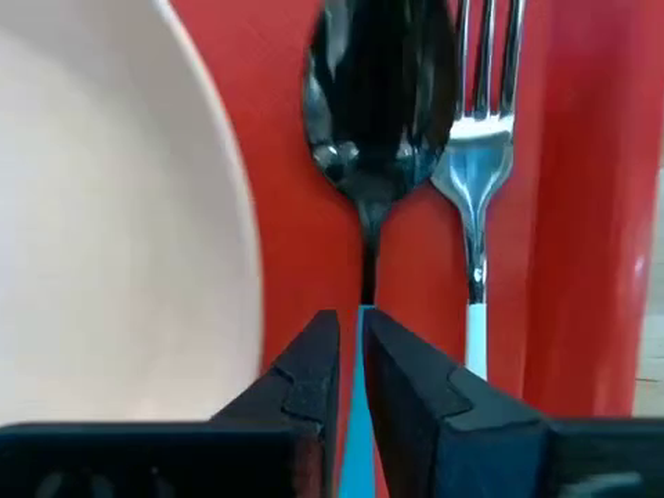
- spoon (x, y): [375, 111]
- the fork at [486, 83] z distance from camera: 129 mm
